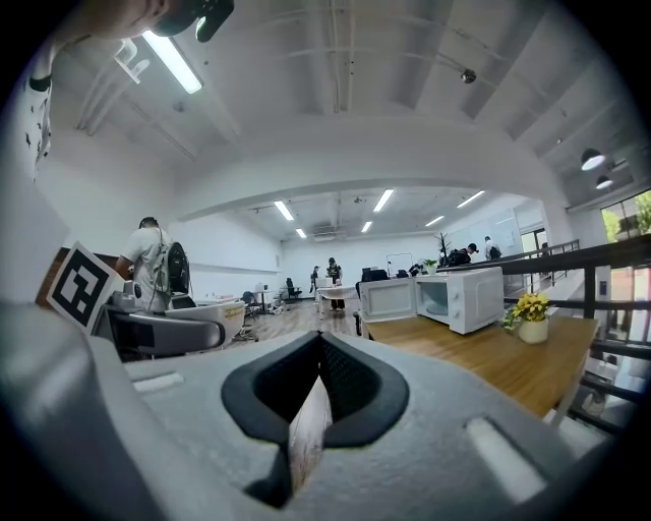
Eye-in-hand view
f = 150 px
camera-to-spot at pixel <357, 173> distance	5.7 ft
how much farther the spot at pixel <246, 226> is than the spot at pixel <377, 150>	8.8 ft
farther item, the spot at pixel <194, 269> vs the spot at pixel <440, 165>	The spot at pixel <194, 269>
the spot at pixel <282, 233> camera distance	18.7 ft
